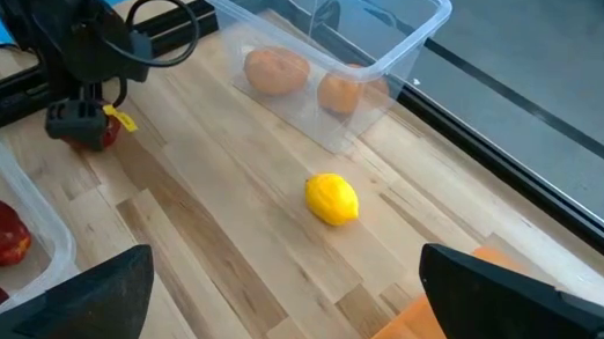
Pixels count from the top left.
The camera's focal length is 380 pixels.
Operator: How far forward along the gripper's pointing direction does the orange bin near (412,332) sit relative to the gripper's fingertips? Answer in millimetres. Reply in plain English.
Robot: 207 mm from the fingertips.
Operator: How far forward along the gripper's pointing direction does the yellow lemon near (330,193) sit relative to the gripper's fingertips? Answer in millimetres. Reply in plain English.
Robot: 296 mm from the fingertips.
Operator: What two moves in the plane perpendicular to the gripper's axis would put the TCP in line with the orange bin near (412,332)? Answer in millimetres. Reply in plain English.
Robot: Move the gripper 142 mm right and 203 mm down.
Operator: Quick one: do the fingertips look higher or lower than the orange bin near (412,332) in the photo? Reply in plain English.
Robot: The fingertips are higher in the photo.
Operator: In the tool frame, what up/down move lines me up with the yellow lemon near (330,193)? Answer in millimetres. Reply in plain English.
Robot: Shift 88 mm down.
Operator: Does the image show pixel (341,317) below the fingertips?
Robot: Yes.
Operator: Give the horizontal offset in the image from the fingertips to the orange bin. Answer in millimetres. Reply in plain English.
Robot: Roughly 142 mm right for the orange bin.
